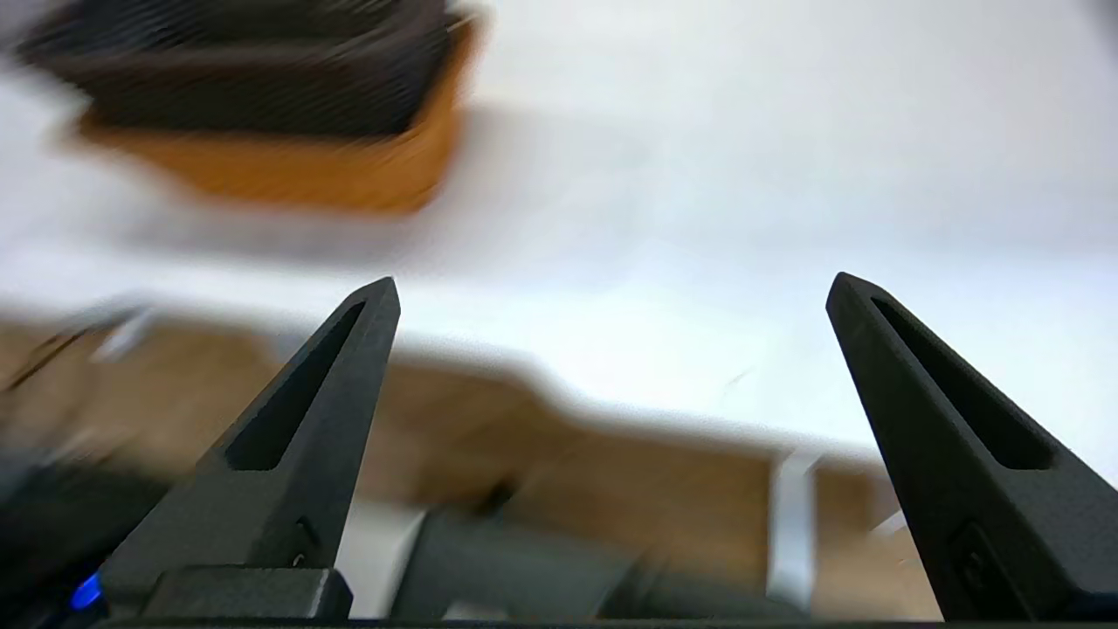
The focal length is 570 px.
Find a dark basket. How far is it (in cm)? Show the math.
Pixel: (265, 66)
Edge pixels: (43, 68), (438, 68)
Apparent size = 438 − 43 = 395 px
Actual size ≈ 26.8 cm
Depth = focal length × actual size / apparent size = 570 × 26.8 / 395 = 38.7 cm
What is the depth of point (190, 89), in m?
0.39
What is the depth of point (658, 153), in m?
0.49
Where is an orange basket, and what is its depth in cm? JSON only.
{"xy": [382, 173], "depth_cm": 41.6}
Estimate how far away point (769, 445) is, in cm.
31.8
